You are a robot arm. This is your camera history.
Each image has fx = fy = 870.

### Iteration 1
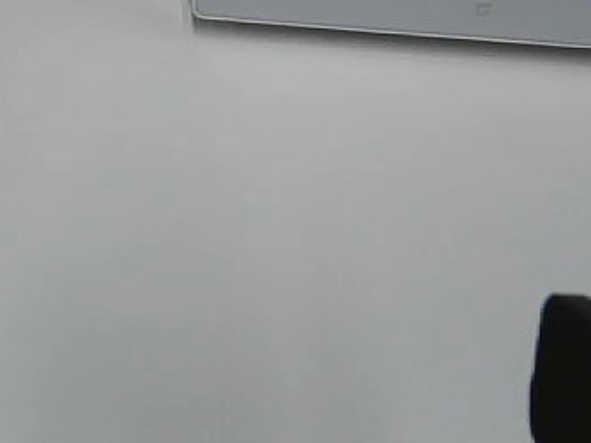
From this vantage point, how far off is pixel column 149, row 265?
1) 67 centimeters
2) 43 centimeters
2

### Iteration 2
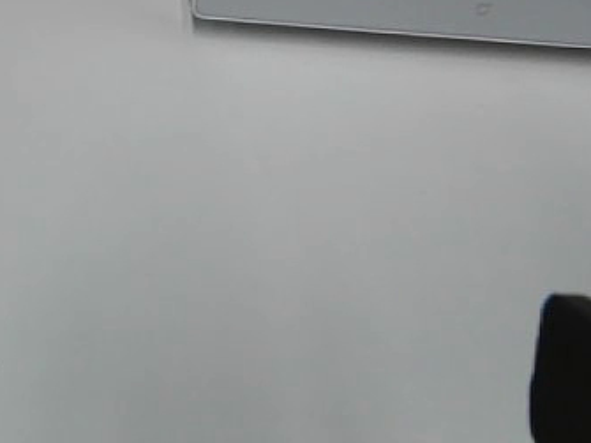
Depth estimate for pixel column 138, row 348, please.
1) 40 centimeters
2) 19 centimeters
1
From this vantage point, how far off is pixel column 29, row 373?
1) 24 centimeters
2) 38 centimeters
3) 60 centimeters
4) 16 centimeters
2
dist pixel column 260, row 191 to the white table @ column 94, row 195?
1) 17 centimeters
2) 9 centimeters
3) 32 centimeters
2
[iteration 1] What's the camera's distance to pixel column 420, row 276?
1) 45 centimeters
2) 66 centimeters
1

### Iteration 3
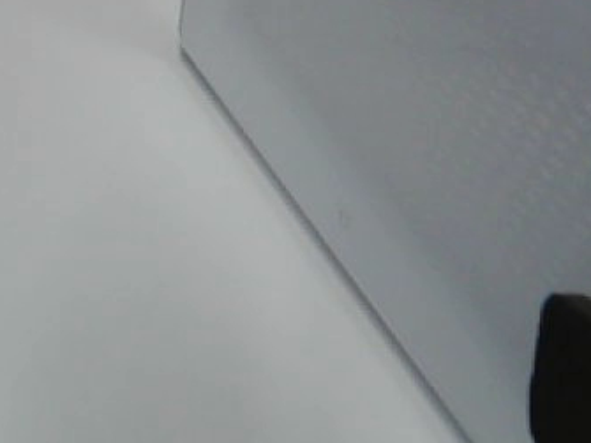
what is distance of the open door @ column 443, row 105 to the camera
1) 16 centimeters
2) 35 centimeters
2
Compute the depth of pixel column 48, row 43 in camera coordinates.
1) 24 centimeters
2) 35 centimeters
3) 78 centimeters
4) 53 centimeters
4

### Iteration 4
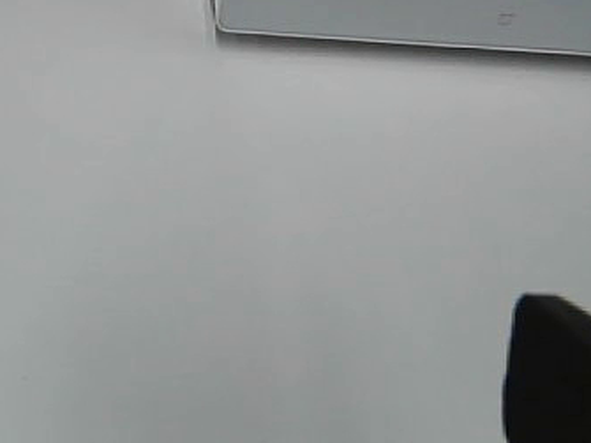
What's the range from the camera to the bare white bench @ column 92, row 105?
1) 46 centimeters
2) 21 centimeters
1
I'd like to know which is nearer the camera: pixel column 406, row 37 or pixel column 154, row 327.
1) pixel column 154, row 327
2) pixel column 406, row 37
1
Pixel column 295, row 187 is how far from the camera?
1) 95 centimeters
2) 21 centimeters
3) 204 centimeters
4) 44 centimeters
4
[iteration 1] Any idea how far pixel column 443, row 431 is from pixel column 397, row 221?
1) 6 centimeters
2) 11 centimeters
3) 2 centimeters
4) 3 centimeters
2
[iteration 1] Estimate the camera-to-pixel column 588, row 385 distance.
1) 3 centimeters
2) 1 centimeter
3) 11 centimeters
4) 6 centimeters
3
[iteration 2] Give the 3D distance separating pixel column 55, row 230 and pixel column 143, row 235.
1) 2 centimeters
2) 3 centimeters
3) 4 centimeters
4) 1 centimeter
3
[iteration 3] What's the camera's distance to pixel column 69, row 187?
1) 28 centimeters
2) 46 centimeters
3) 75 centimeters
2
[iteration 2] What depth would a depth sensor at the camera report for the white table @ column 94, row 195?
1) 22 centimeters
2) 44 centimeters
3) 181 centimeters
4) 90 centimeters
2
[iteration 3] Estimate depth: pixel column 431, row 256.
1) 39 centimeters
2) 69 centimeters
1
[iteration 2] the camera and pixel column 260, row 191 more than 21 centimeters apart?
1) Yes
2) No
1
